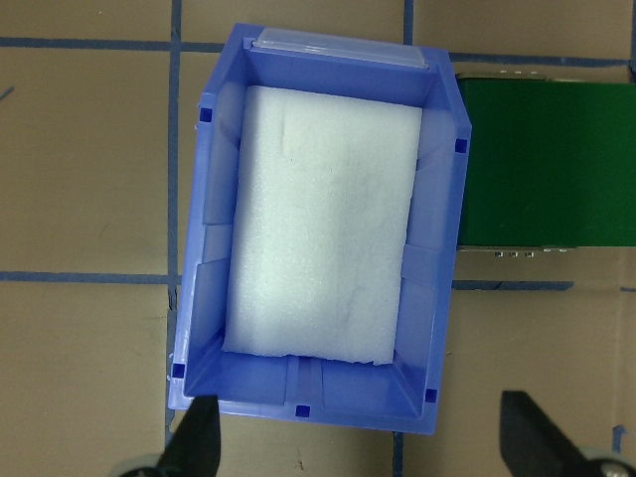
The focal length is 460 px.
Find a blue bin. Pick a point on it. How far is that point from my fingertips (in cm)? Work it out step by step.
Where the fingertips would meet: at (356, 405), depth ~ 16.0 cm
Blue bin: at (394, 397), depth ~ 38.7 cm
Ahead = object depth - fingertip depth = 38.7 - 16.0 = 22.7 cm
Right of the fingertips ~ 4.9 cm
Down from the fingertips ~ 7.4 cm
Straight-line distance = sqrt(ahead**2 + right**2 + down**2) = sqrt(22.7**2 + 4.9**2 + 7.4**2) = 24.4 cm
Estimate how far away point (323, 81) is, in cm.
43.5
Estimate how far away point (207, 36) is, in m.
0.472
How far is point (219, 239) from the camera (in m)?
0.391
